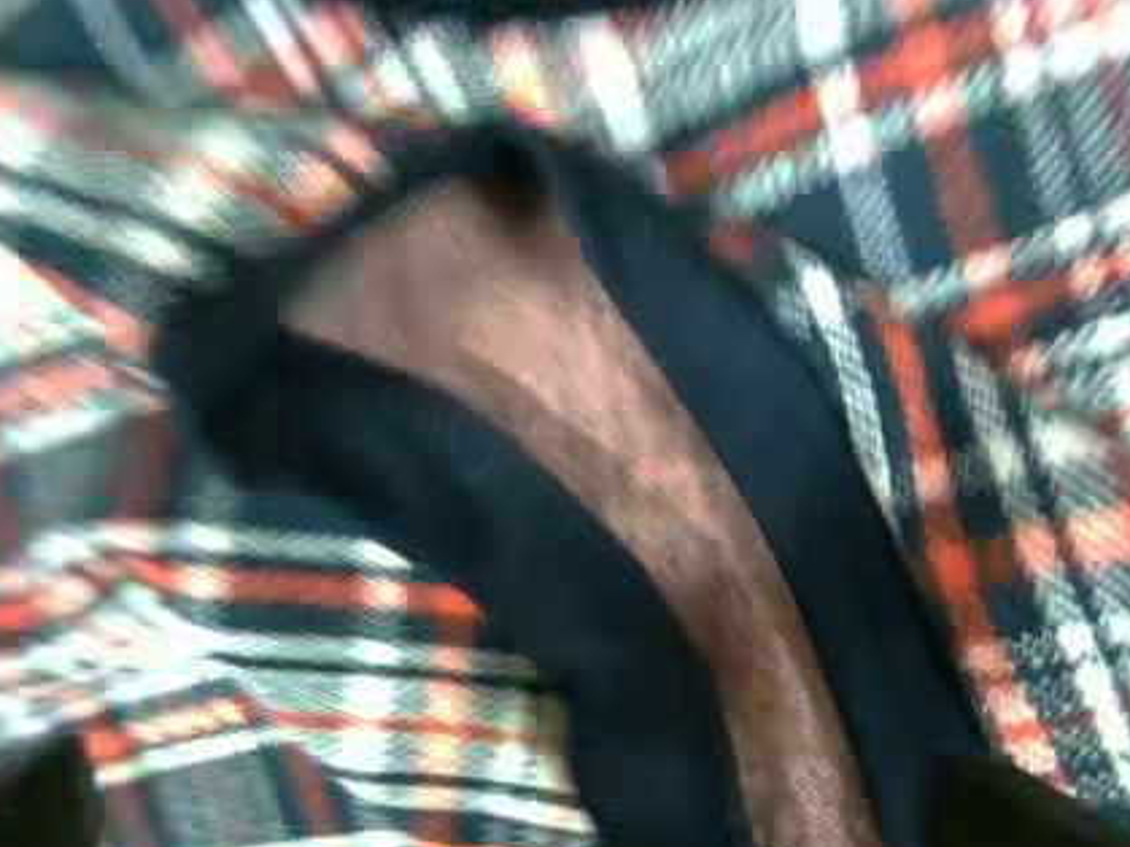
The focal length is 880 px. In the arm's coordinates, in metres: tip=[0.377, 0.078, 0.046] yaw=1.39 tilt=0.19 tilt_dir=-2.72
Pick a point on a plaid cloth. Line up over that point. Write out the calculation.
Plaid cloth: at (1042, 179)
Spot straight below the gripper: (555, 637)
Error right in the picture ≈ 0.064 m
Error up in the picture ≈ 0.065 m
Picture right, in the arm's axes = (cos(yaw), sin(yaw)) = (cos(1.39), sin(1.39)) = (0.180, 0.984)
Picture up, in the arm's axes = (-sin(yaw), cos(yaw)) = (-0.984, 0.180)
Move = error right × picture right + error up × picture up = 0.064 × (0.180, 0.984) + 0.065 × (-0.984, 0.180) = (-0.052, 0.075) m
New position = tip + move = (0.377, 0.078) + (-0.052, 0.075) = (0.325, 0.153) m
Distance to move = √((-0.052)² + 0.075²) = 0.091 m
Lined up before moving (within 0.02 m)? 0.091 ≥ 0.02, so no
